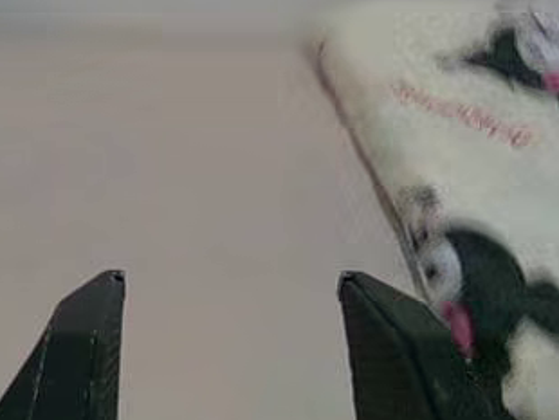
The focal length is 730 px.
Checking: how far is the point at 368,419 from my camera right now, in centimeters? 10.0 cm, roughly.
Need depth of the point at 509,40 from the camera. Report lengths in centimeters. Its depth is about 90.9 cm.
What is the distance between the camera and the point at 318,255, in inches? The depth is 25.5 in.
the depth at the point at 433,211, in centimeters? Maybe 64.5 cm.
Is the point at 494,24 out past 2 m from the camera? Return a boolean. False
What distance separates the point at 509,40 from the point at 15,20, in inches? Around 23.9 in, point to point.
